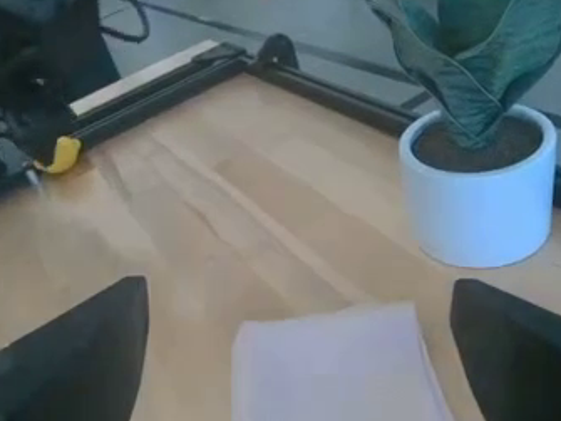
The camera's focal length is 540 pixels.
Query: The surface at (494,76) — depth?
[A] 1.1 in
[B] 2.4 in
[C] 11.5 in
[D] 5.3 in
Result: C
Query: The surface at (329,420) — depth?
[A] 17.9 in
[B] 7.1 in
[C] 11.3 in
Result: C
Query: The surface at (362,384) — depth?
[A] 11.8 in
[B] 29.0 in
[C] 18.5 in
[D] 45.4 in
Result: A
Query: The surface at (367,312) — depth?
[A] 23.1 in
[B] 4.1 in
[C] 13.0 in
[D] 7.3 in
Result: C
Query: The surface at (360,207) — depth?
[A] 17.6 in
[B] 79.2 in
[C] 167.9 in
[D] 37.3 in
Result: A
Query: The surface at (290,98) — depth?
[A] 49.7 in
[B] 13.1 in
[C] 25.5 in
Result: C
